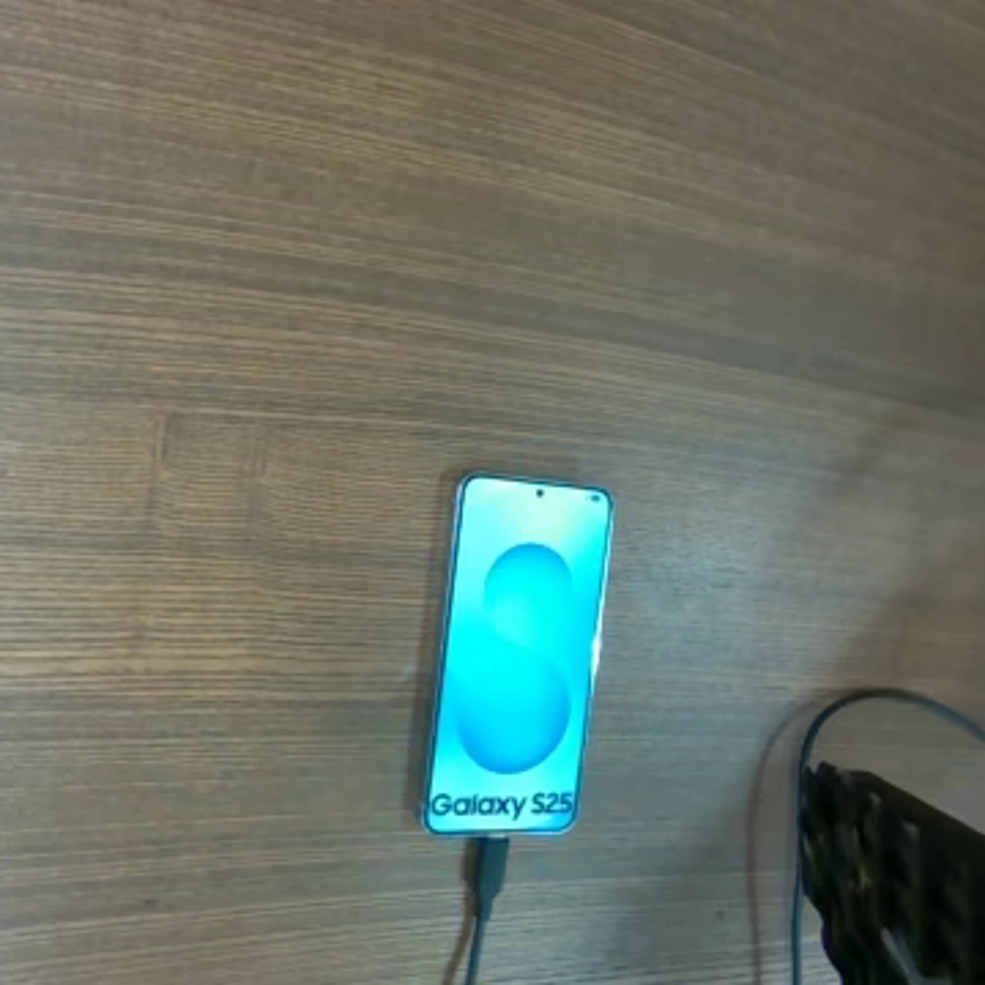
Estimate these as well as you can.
<question>How far do I shift left or right to line up with the phone near (532, 521)?
[A] right: 5.0 centimetres
[B] left: 5.0 centimetres</question>
<answer>A</answer>
<question>how far in front of the tool tip is the phone near (532, 521), along the approach
[A] 25.1 centimetres
[B] 13.6 centimetres</question>
<answer>A</answer>
